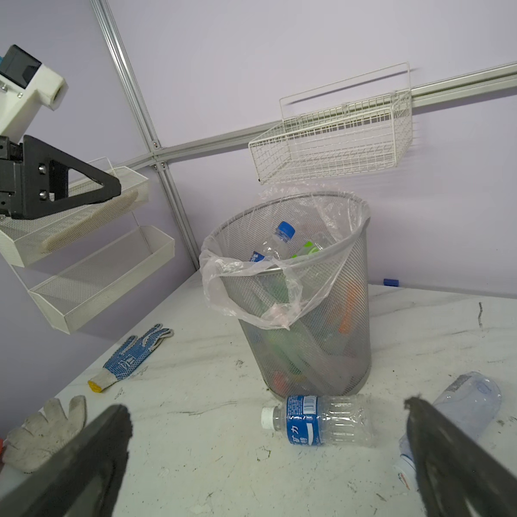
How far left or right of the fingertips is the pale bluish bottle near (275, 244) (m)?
0.025 m to the right
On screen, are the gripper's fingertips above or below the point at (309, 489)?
Above
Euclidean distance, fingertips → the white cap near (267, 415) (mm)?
407 mm
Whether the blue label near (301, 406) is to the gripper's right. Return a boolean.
True
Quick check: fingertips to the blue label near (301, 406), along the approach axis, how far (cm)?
22.5 cm
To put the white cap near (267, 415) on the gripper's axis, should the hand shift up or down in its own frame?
Down
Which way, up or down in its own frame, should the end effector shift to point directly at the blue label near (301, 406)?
Down
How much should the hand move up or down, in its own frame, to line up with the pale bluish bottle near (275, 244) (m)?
0.127 m down
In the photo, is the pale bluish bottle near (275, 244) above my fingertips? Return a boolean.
True
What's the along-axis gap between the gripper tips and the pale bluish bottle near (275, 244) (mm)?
382 mm
